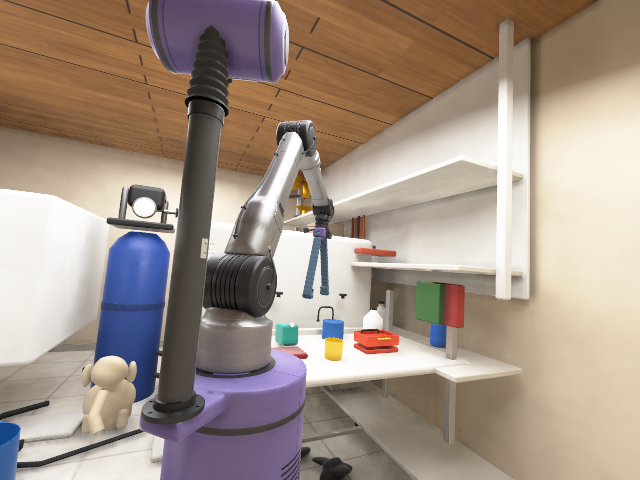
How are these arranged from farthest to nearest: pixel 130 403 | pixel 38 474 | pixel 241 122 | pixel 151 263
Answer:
pixel 241 122
pixel 151 263
pixel 130 403
pixel 38 474

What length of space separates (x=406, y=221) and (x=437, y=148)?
628 mm

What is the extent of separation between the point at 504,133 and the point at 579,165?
385 mm

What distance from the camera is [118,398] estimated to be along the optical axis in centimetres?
207.3

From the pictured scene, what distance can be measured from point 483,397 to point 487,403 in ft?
0.117

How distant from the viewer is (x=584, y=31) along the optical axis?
150.3 centimetres

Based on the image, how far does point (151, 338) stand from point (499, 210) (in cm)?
289.5

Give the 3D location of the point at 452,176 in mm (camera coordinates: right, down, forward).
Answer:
(770, -369, 1695)

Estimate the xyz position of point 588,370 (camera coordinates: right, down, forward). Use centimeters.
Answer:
(124.4, 60.5, 135.2)

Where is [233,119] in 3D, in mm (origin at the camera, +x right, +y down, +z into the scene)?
(-878, -1224, 2963)

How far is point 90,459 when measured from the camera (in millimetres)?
1795

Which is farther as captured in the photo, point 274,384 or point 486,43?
point 486,43

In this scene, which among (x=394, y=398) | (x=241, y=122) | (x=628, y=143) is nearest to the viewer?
(x=628, y=143)

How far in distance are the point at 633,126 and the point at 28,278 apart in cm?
333.0

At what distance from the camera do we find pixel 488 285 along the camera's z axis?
5.841 feet

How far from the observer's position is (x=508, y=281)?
4.857 feet

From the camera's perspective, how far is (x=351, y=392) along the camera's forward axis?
248.6cm

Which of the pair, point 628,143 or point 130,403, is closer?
point 628,143

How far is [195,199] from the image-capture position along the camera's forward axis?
46.5 cm

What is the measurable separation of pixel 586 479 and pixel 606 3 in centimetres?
225.3

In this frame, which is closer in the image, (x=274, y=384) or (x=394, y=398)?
(x=274, y=384)

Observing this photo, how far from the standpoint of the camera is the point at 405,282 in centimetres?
245.4

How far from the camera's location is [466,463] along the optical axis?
1.647 meters
